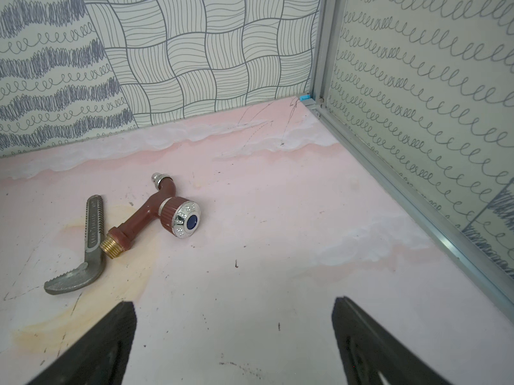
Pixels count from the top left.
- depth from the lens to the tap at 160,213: 23.1 centimetres
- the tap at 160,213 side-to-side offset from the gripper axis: 7.8 centimetres to the left
